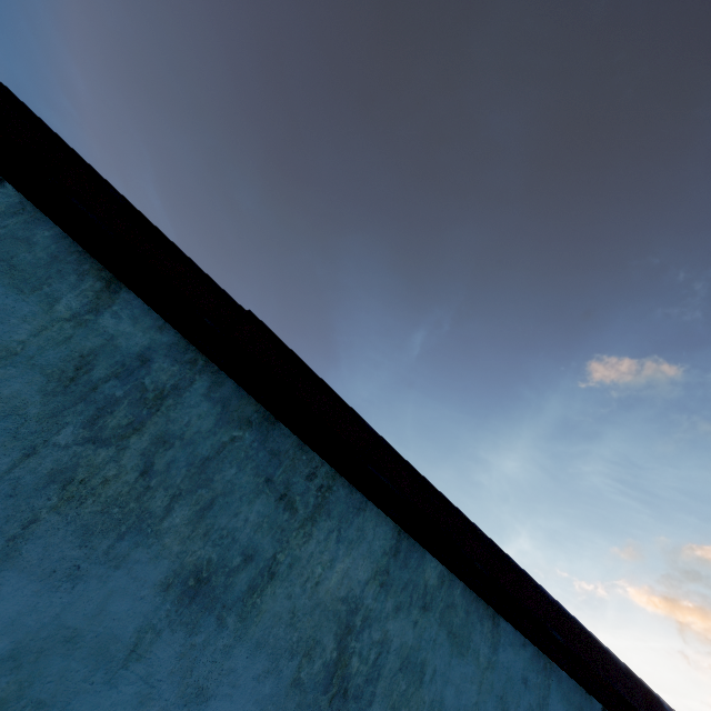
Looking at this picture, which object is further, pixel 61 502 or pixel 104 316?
pixel 104 316

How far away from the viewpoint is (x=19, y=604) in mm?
1060

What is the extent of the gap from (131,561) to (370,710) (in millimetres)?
1143

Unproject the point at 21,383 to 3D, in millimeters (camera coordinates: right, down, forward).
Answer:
(-1151, 98, 1226)

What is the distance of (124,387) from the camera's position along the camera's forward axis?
1381 millimetres

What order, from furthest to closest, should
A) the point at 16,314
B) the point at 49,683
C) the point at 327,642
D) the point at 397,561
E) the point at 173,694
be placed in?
the point at 397,561, the point at 327,642, the point at 16,314, the point at 173,694, the point at 49,683

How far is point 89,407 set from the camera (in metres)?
1.30

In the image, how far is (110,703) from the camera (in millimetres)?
1090

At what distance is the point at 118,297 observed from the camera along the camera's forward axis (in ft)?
4.83

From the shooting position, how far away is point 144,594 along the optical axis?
3.98 feet

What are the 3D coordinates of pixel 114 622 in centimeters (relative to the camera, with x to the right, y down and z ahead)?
(-78, 87, 115)

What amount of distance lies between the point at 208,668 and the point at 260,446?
771 millimetres

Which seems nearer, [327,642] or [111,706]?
[111,706]

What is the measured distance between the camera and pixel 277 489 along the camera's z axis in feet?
5.09

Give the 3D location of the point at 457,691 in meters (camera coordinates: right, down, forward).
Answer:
(0.48, 1.59, 1.68)

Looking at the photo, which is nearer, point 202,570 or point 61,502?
point 61,502

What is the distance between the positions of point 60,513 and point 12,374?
0.50 metres

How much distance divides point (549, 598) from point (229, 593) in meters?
1.83

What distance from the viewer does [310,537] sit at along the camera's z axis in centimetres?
156

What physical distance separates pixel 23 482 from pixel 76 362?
424 mm

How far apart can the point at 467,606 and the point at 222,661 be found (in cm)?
123

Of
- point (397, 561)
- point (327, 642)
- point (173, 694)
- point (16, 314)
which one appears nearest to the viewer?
point (173, 694)

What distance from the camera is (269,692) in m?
1.30
